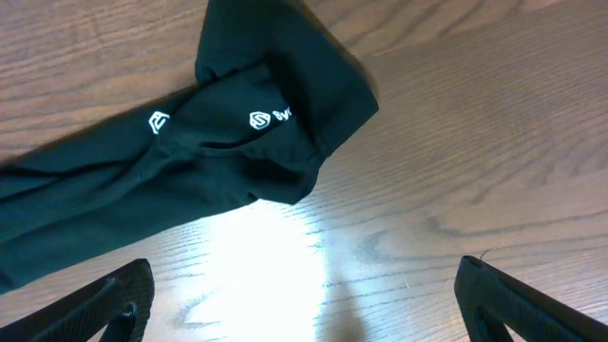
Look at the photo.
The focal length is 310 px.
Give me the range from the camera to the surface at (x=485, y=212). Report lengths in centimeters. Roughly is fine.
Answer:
~34 centimeters.
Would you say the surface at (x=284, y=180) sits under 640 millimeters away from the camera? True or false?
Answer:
True.
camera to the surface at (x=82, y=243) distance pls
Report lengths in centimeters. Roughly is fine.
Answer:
~31 centimeters.
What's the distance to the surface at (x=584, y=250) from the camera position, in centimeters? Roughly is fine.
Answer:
~35 centimeters.
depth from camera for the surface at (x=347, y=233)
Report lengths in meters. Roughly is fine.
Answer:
~0.34 meters.
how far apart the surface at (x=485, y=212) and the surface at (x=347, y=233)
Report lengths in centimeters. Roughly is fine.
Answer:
~15 centimeters.
